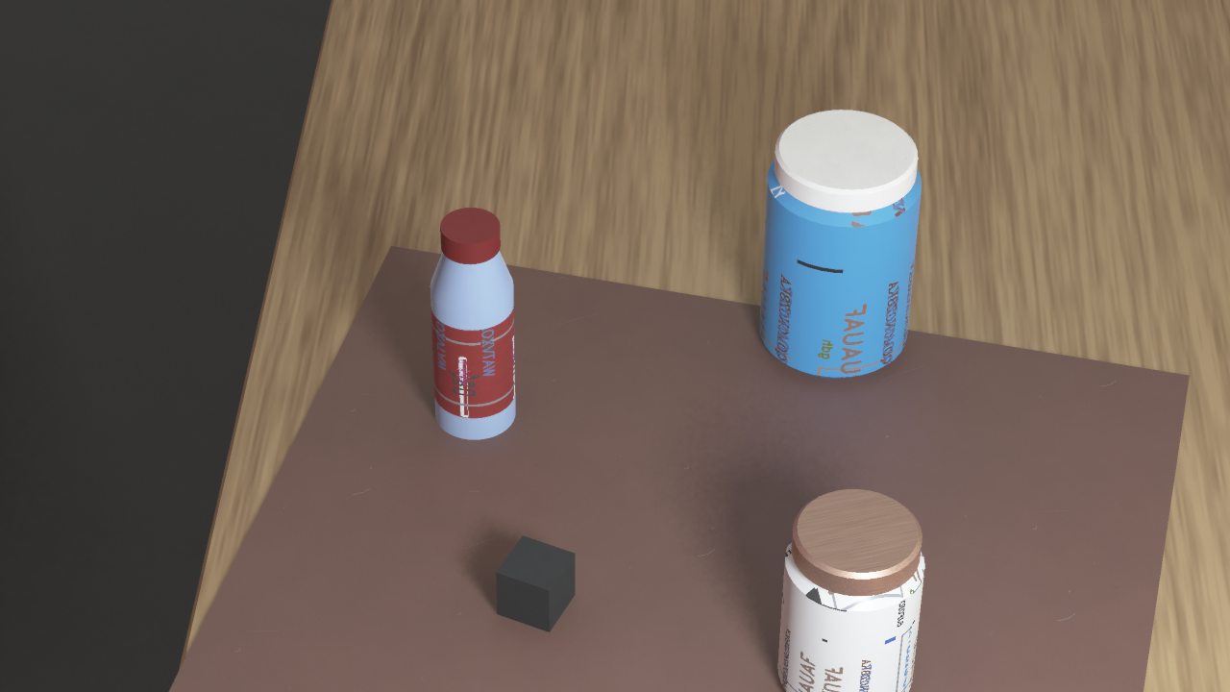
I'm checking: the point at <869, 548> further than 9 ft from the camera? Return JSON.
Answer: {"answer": false}
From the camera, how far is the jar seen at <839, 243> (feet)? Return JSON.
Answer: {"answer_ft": 4.9}
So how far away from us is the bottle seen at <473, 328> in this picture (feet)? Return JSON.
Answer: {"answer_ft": 4.8}
